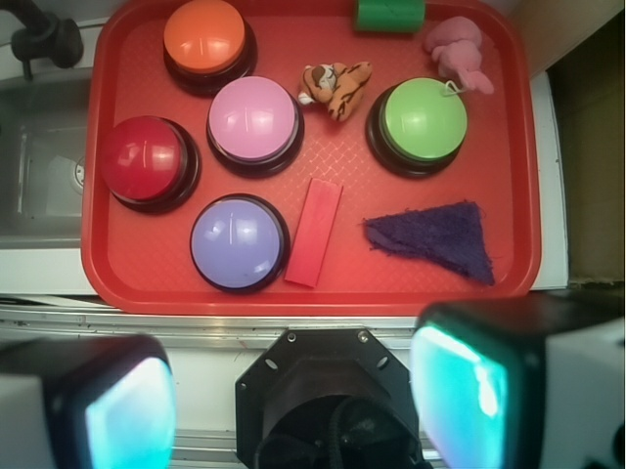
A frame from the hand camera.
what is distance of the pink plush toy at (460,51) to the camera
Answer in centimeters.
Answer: approx. 26.7 cm
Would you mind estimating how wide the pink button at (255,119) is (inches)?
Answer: approx. 3.0 in
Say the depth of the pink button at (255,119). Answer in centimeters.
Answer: approx. 27.0 cm
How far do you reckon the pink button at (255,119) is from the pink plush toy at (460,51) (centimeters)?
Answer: approx. 18.7 cm
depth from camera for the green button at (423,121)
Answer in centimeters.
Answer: approx. 26.2 cm
